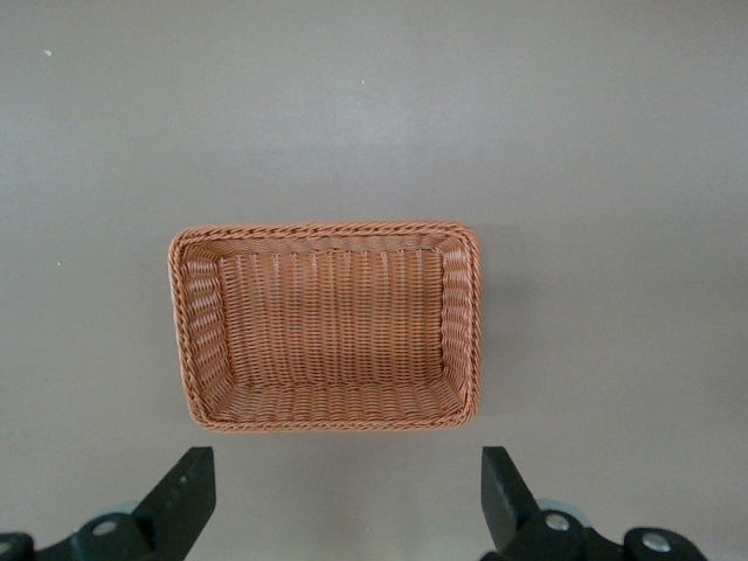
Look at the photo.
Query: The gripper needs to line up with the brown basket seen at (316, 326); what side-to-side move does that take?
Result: 6.6 cm left.
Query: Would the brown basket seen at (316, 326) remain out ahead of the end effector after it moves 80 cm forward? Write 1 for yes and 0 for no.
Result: 0
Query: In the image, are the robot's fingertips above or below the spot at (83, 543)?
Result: Above.
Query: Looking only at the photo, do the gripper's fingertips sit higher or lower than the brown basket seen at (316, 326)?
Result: Lower.
